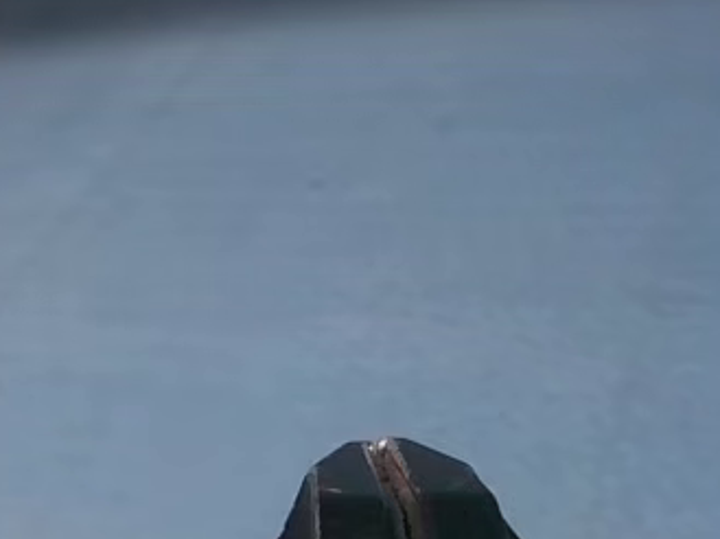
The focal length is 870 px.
Range to point (403, 185)? Approximately 31.3cm
Could you work out the distance between point (504, 345) and point (16, 353)? Approximately 17.1cm
Is point (169, 204) nearer than 20cm to the camera or not? Return a boolean. False
Guess how far point (655, 406) is from the lens. Approximately 21.4cm
i need the depth for point (16, 353) Approximately 29.8cm
Which is farther out, point (504, 345) or point (467, 537)? Point (504, 345)
